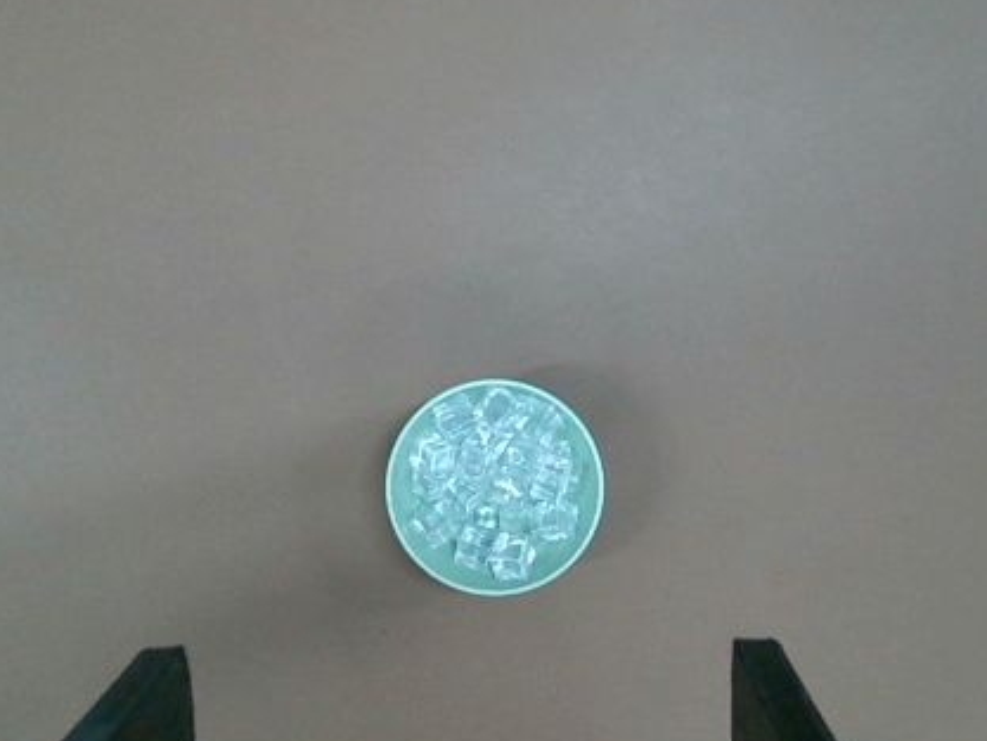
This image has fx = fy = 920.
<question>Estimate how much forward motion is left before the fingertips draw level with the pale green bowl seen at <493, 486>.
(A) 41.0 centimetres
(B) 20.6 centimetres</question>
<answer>A</answer>
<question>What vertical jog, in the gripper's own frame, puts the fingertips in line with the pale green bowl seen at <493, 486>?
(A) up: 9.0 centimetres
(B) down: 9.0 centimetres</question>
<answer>B</answer>
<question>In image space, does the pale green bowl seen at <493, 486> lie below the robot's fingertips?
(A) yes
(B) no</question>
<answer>B</answer>
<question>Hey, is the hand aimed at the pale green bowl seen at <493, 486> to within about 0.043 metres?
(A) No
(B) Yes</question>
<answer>A</answer>
